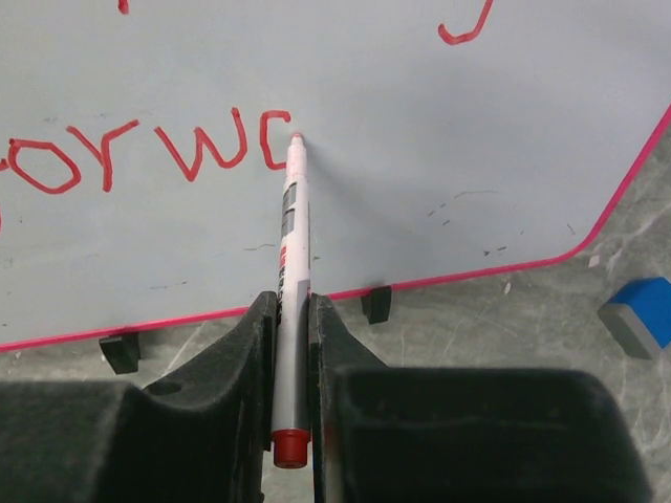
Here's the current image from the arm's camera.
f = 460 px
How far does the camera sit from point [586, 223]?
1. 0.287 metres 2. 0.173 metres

1.

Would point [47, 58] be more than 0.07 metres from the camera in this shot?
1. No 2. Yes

2.

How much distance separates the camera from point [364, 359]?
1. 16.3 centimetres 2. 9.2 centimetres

2.

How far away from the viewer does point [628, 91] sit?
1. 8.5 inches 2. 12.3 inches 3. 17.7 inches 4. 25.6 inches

1.

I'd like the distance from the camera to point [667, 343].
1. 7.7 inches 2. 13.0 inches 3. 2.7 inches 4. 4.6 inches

2.

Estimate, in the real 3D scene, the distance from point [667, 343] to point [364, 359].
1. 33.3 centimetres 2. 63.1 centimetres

1.

